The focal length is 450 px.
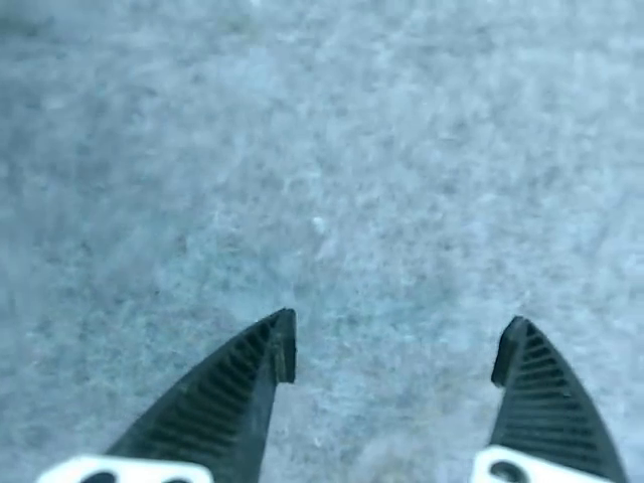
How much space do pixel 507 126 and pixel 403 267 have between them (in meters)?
0.053

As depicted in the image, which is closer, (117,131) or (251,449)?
(251,449)

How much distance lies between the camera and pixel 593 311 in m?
0.137

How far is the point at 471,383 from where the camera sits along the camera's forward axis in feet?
0.444

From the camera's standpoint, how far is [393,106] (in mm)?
135

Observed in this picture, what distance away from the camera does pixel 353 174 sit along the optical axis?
0.441ft

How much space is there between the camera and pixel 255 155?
5.25 inches

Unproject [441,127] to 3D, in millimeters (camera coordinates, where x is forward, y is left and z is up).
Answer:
(136, -32, 34)

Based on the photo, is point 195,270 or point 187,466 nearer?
point 187,466

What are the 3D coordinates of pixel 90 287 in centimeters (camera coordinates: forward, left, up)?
(13.1, 7.0, -1.3)

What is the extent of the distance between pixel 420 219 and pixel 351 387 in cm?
5.4

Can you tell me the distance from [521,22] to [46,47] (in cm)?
14.0

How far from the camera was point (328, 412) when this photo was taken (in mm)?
133

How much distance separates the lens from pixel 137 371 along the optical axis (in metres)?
0.131

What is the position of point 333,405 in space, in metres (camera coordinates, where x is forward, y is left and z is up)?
(0.133, 0.000, -0.048)

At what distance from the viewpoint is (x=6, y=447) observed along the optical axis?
0.128 metres

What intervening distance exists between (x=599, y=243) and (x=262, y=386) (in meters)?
0.107

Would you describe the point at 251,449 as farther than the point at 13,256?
No

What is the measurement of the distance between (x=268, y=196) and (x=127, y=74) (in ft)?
0.176

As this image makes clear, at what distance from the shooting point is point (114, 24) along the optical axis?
0.132m

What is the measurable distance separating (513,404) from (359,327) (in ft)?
0.174
